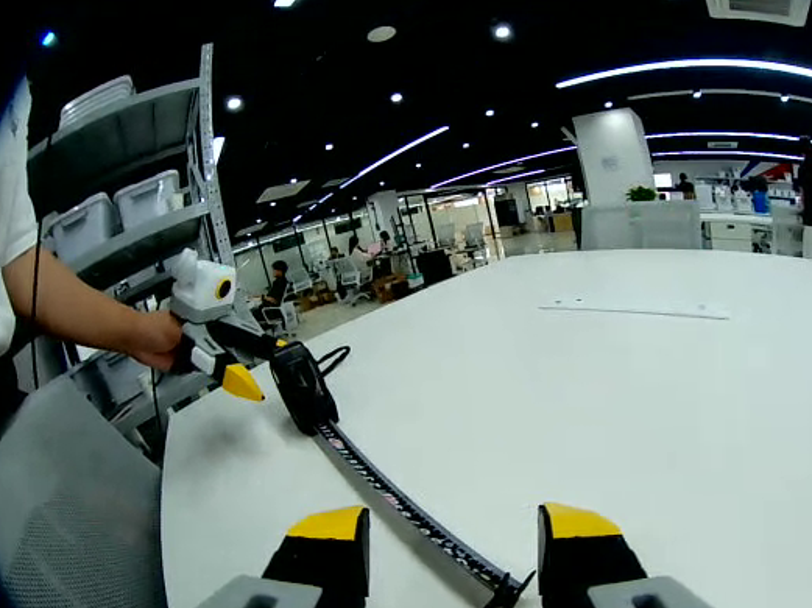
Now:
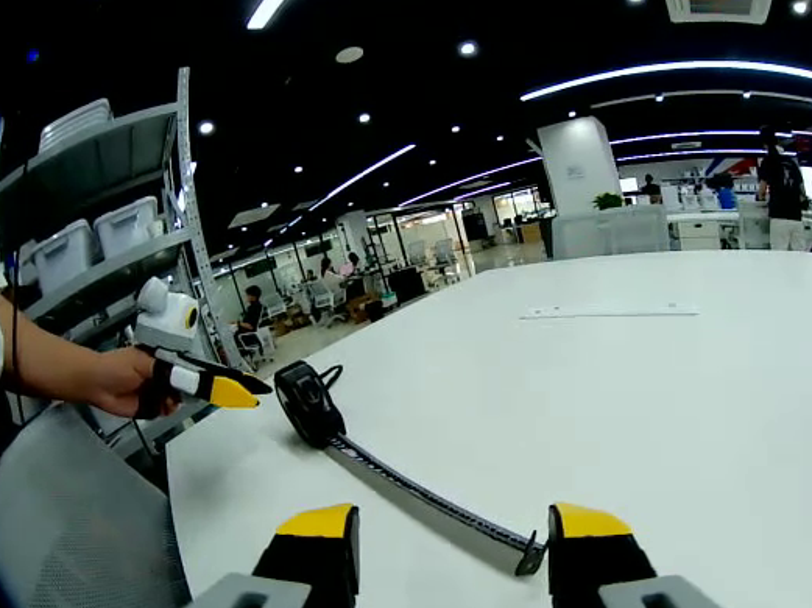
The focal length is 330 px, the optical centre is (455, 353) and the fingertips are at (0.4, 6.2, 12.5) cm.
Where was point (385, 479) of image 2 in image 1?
[364, 477]
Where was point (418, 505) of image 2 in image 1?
[393, 511]
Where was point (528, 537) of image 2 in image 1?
[503, 572]
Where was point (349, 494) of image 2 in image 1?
[328, 489]
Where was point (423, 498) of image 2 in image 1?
[397, 504]
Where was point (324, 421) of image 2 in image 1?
[315, 407]
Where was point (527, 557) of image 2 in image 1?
[498, 598]
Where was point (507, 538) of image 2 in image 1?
[480, 569]
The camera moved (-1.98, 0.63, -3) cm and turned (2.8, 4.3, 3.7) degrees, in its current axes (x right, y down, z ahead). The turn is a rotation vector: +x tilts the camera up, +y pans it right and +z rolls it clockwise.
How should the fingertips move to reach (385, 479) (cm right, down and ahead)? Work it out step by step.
In image 1: (364, 477)
Lens distortion: small
Without the rotation = (364, 477) rotated by (-2.8, -4.3, -3.7) degrees = (344, 506)
Parallax in x = 344 - 385 = -41 px
Pixels from centre = 344 - 455 = -111 px
Depth = (focal length · move right - pixels from centre · move ahead) / parallax = (330 · (-1.98) - (-111) · (-3)) / (-41) = (-653.4 - 333) / (-41) = -986.4 / (-41) = 24.1 cm
Right of the camera ≈ -5.4 cm
Down from the camera ≈ 9.8 cm
From the fingertips = (right, down, depth) - fingertips = (-5.4, 9.8, 24.1) - (0.4, 6.2, 12.5) = (-5.8, 3.6, 11.6) cm
Between the fingers? no
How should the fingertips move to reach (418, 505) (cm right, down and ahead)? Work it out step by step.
In image 1: (393, 511)
Lens distortion: significant, but it mostly cancels in the depth
Without the rotation = (393, 511) rotated by (-2.8, -4.3, -3.7) degrees = (376, 539)
Parallax in x = 376 - 418 = -42 px
Pixels from centre = 376 - 455 = -79 px
Depth = (focal length · move right - pixels from centre · move ahead) / parallax = (330 · (-1.98) - (-79) · (-3)) / (-42) = (-653.4 - 237) / (-42) = -890.4 / (-42) = 21.2 cm
Right of the camera ≈ -2.6 cm
Down from the camera ≈ 10.7 cm
From the fingertips = (right, down, depth) - fingertips = (-2.6, 10.7, 21.2) - (0.4, 6.2, 12.5) = (-3.0, 4.5, 8.7) cm
Between the fingers? no
